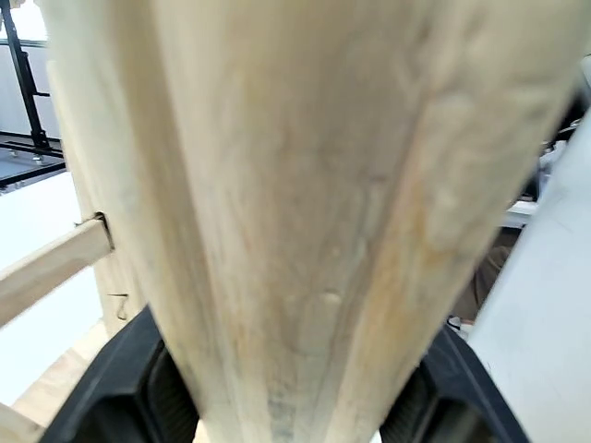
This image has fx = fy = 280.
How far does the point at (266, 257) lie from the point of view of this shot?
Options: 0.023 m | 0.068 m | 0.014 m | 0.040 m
0.068 m
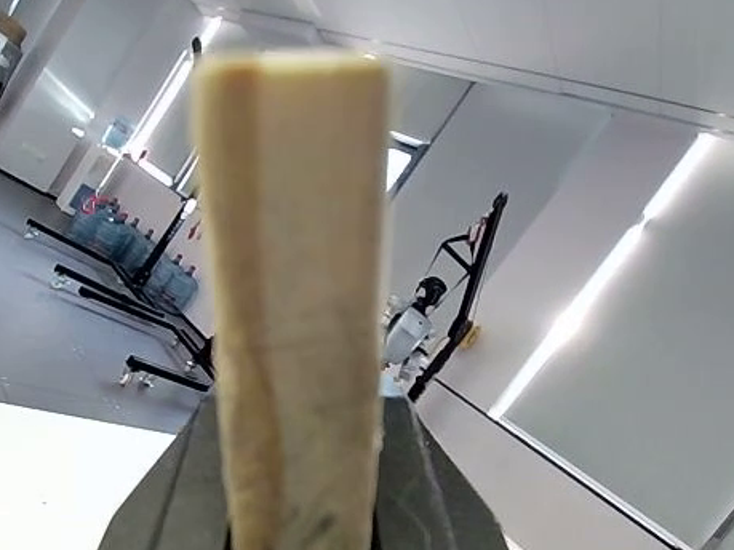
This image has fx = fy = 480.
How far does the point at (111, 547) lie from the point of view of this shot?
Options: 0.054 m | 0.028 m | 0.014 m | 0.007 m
0.054 m
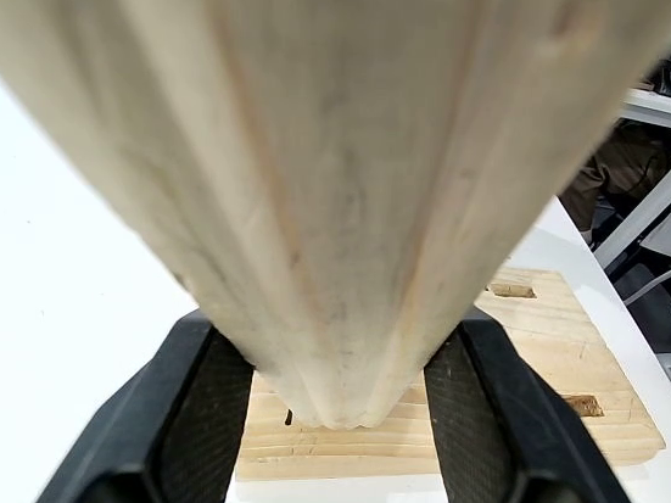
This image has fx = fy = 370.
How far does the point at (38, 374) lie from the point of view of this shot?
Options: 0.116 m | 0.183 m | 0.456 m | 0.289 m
0.183 m
